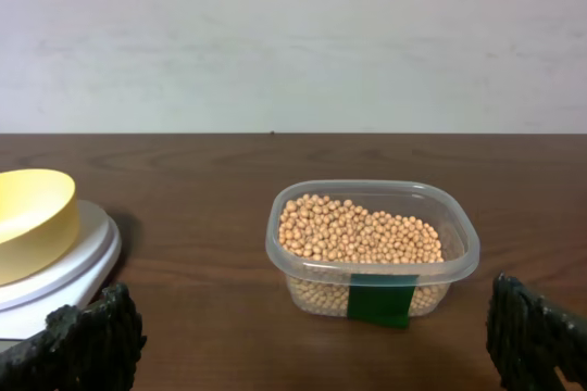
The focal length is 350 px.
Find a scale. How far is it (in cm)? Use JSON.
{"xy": [63, 270], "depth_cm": 28.6}
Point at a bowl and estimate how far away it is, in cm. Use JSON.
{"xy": [9, 222], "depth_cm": 32.5}
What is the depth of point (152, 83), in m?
0.57
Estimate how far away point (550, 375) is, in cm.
6.5
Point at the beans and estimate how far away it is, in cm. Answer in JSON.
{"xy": [357, 227], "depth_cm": 31.0}
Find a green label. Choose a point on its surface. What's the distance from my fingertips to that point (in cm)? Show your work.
Where the fingertips would meet: pixel (303, 323), depth ≈ 9.5 cm
Green label: pixel (379, 301), depth ≈ 26.3 cm
Forward = object depth - fingertip depth = 26.3 - 9.5 = 16.8 cm
Right of the fingertips ≈ 5.7 cm
Down from the fingertips ≈ 4.6 cm
Straight-line distance = sqrt(forward^2 + right^2 + down^2) = sqrt(16.8^2 + 5.7^2 + 4.6^2) = 18.3 cm
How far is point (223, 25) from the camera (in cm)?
52.6
